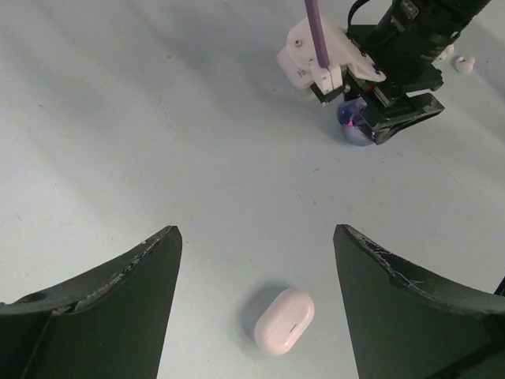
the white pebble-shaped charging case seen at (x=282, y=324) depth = 31.3 cm
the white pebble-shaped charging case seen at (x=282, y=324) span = 6.5 cm
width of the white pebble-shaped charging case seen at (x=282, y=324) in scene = 3.8 cm
